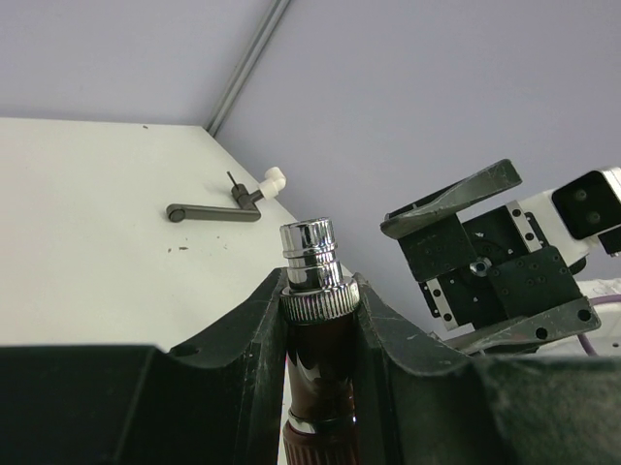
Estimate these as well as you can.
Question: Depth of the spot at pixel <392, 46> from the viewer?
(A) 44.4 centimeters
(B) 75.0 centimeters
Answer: (B)

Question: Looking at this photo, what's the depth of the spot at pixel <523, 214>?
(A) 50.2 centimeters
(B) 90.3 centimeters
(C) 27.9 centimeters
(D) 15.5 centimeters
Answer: (C)

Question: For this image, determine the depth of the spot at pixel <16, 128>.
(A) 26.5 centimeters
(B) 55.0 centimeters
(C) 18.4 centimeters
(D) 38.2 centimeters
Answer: (B)

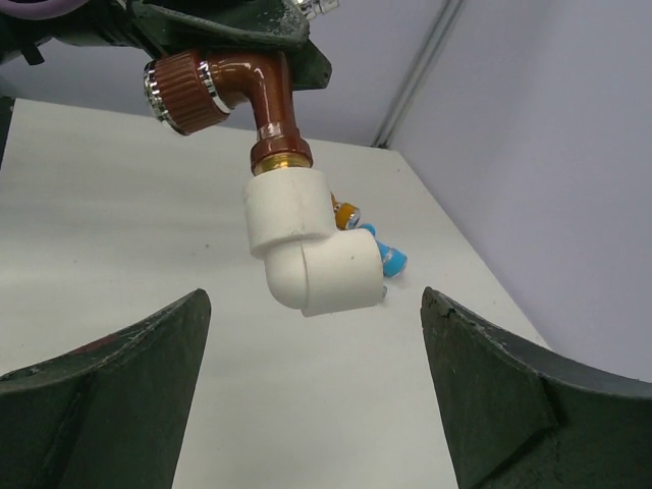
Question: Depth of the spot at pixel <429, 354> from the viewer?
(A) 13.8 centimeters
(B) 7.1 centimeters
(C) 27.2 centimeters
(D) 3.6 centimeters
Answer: (A)

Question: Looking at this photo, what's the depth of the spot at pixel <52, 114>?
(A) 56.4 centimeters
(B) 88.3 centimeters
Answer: (A)

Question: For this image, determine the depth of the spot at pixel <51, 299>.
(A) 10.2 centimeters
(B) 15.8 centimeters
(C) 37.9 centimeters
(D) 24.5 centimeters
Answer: (C)

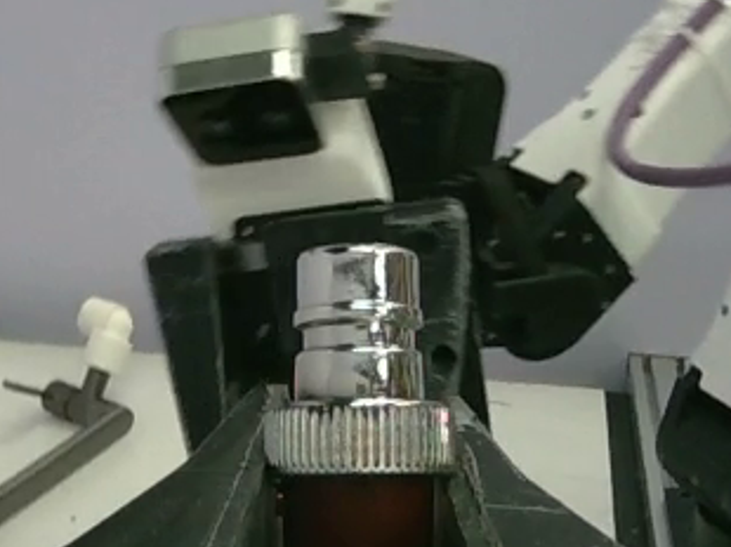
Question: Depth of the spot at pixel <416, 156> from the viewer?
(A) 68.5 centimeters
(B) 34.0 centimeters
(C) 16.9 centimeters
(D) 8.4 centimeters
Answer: (B)

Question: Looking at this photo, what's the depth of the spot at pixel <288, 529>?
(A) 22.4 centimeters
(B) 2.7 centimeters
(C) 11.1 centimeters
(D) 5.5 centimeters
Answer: (C)

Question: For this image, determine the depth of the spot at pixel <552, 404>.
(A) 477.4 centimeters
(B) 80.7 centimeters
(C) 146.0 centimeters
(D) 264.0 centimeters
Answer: (B)

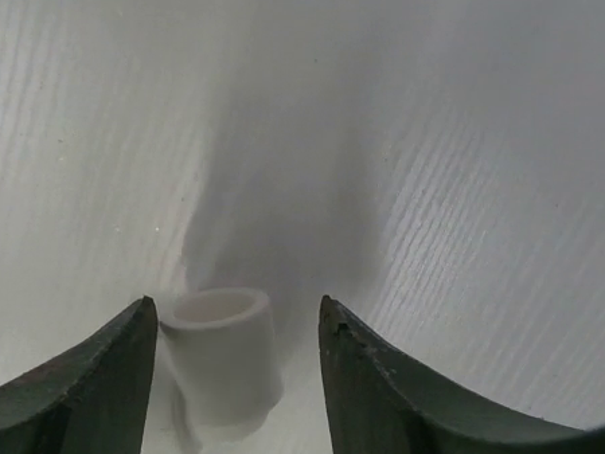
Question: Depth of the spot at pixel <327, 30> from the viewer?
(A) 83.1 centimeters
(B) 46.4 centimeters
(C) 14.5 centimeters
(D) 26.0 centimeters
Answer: (C)

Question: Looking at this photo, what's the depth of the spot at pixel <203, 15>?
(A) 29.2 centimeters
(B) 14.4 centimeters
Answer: (B)

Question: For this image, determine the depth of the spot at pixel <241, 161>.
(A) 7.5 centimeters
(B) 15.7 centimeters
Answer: (B)

